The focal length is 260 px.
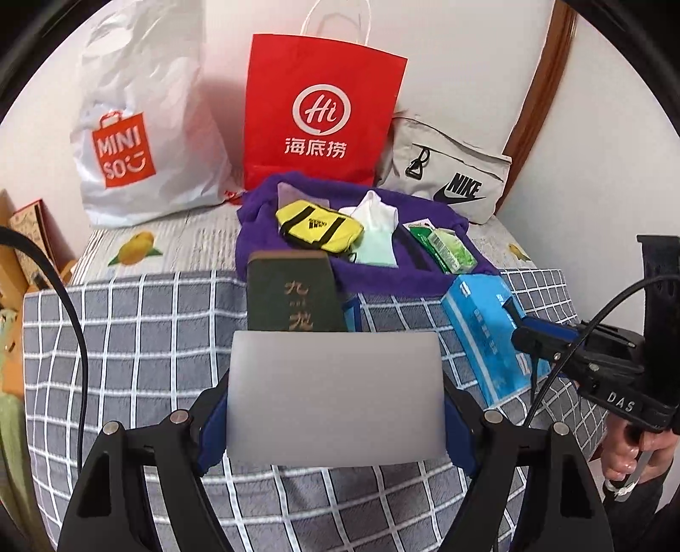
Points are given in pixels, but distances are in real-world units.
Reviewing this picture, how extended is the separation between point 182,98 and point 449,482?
495 millimetres

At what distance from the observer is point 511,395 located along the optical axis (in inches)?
10.10

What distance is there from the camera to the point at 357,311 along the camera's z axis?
29.2cm

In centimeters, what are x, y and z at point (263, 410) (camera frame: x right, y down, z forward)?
(-2.6, 4.2, 8.6)

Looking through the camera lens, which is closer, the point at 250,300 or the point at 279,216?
the point at 250,300

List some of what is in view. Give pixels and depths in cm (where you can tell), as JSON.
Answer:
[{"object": "beige Nike bag", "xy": [451, 182], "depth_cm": 43.6}, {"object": "white Miniso bag", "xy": [128, 140]}, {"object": "grey checked blanket", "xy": [140, 340], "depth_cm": 20.7}, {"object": "dark green box", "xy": [293, 293], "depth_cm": 21.4}, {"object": "red paper bag", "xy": [319, 119], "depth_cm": 32.7}]

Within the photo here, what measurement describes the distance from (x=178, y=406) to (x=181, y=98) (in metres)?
0.326

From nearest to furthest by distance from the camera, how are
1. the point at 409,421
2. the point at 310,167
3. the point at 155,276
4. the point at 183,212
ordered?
the point at 409,421 → the point at 155,276 → the point at 183,212 → the point at 310,167

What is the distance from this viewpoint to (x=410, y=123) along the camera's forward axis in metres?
0.385

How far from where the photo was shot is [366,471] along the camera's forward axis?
7.31 inches

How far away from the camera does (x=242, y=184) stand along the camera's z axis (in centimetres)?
40.5

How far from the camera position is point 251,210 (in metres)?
0.324

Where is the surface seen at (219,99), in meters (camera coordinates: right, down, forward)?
(-0.214, -0.363, 0.346)

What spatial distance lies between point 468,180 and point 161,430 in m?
0.573

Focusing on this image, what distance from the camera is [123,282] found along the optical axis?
0.724 ft

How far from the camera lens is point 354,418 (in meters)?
0.086

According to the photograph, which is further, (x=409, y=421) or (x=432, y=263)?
(x=432, y=263)

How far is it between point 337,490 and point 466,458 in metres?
0.159
